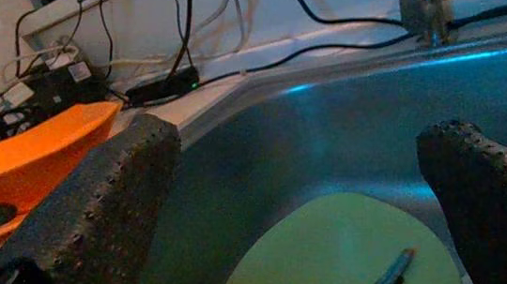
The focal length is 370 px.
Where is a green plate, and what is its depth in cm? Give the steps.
Position in the image: (316, 261)
Edge pixels: (240, 261), (453, 261)
Size in pixels = 453 − 240 = 213 px
True size ≈ 21.6 cm
Depth = focal length × true size ÷ size in pixels = 370 × 21.6 ÷ 213 = 37.5 cm
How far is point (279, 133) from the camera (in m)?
0.463
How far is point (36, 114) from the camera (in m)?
0.699
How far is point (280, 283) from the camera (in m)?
0.367
